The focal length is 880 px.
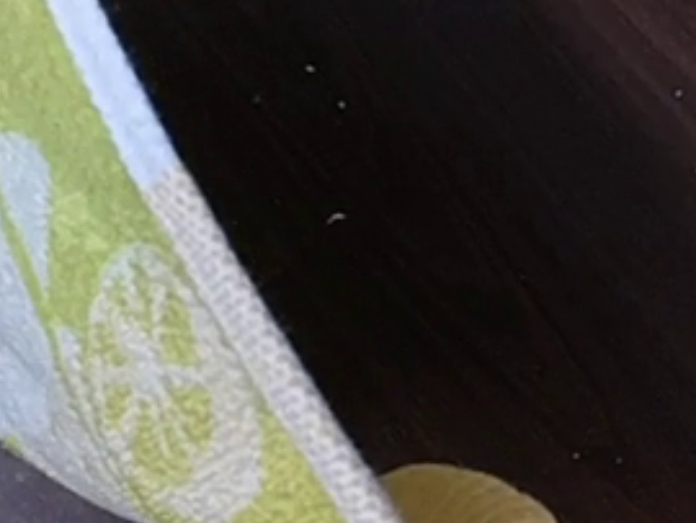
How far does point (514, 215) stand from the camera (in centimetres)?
34.4

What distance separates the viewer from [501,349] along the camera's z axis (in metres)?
0.328

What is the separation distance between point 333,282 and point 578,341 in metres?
0.097

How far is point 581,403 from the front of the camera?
32.2 centimetres

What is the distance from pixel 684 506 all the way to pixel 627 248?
4.19 inches

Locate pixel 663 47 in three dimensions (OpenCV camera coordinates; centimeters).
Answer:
(14.2, -9.7, 36.9)

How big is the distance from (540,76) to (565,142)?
0.033 metres

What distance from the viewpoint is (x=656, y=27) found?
37.3 cm

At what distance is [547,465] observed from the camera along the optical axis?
315 millimetres

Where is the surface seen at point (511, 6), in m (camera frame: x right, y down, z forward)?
(0.071, -0.114, 0.373)

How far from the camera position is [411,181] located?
0.347 m

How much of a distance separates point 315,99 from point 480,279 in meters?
0.101

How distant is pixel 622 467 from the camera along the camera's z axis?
12.40 inches

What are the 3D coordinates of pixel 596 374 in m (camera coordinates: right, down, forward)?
(0.095, 0.044, 0.325)

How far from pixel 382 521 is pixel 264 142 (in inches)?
11.44

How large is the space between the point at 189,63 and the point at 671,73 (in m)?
0.212

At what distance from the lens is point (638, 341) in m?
0.330

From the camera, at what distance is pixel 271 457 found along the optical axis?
0.077 metres
